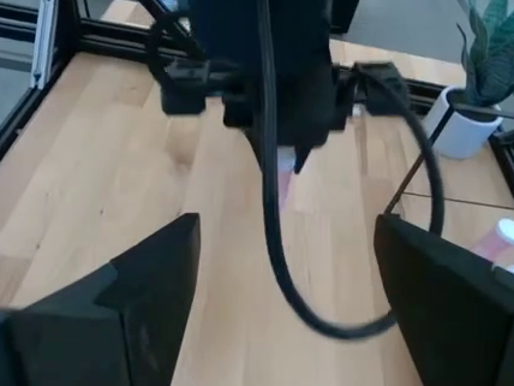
Determine the lateral and vertical displacement of the end effector required to align it with the pink bottle located at (506, 237) in the gripper's frame. Roughly is fine. right 25 cm, then down 15 cm
How far forward until the jaws are level with the pink bottle located at (506, 237)? Roughly is fine. 25 cm
